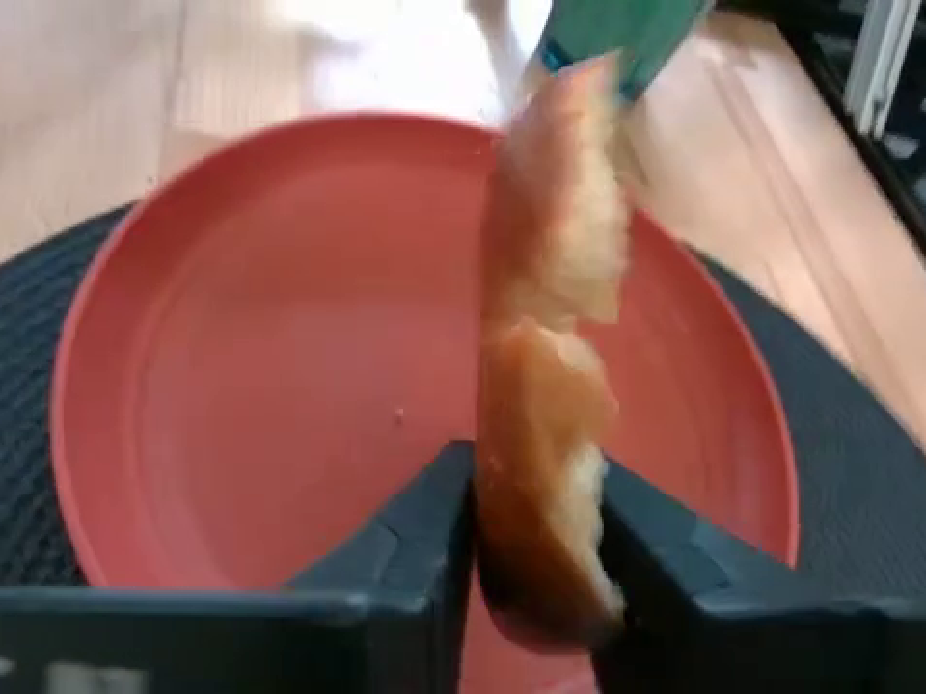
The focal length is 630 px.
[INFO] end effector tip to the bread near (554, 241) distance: 0.05 metres
